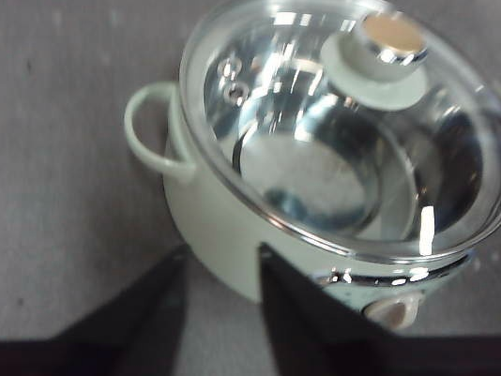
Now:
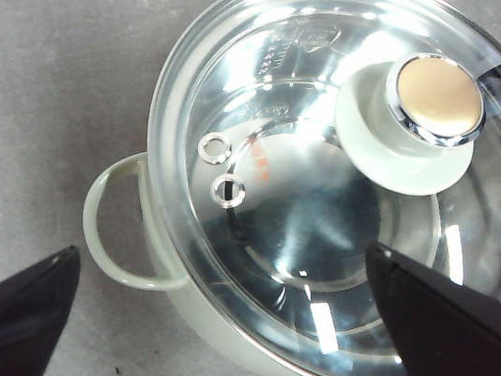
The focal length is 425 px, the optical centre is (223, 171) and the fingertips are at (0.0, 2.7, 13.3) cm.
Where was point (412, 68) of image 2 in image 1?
[372, 20]
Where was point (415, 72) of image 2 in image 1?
[374, 21]
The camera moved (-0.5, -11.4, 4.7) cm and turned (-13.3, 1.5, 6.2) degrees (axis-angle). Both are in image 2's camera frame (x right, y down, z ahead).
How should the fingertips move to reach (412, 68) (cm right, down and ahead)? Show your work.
Same point in image 1: (372, 20)
Lens distortion: small
With the camera's turn undone = (372, 20) rotated by (13.3, -1.5, -6.2) degrees = (353, -119)
Parallax in y = -119 - 68 = -187 px
Pixels from centre = -119 - 171 = -290 px
Depth = (focal length * move down - pixels from centre * move ahead) / parallax = (425 * (-11.4) - (-290) * 4.7) / (-187) = (-4845 - (-1363)) / (-187) = -3482 / (-187) = 18.6 cm
Right of the camera = (x - centre x) * depth / focal length = (412 - 223) * 18.6 / 425 = 8.3 cm
Down from the camera = (y - centre y) * depth / focal length = (68 - 171) * 18.6 / 425 = -4.5 cm
Offset = (right, down, depth) - fingertips = (8.3, -4.5, 18.6) - (0.0, 2.7, 13.3) = (8.3, -7.2, 5.3) cm
Between the fingers? no
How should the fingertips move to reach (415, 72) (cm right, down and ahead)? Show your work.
Same point in image 1: (374, 21)
Lens distortion: small
With the camera's turn undone = (374, 21) rotated by (13.3, -1.5, -6.2) degrees = (355, -118)
Parallax in y = -118 - 72 = -190 px
Pixels from centre = -118 - 171 = -289 px
Depth = (focal length * move down - pixels from centre * move ahead) / parallax = (425 * (-11.4) - (-289) * 4.7) / (-190) = (-4845 - (-1358.3)) / (-190) = -3486.7 / (-190) = 18.4 cm
Right of the camera = (x - centre x) * depth / focal length = (415 - 223) * 18.4 / 425 = 8.3 cm
Down from the camera = (y - centre y) * depth / focal length = (72 - 171) * 18.4 / 425 = -4.3 cm
Offset = (right, down, depth) - fingertips = (8.3, -4.3, 18.4) - (0.0, 2.7, 13.3) = (8.3, -7.0, 5.1) cm
Between the fingers? no
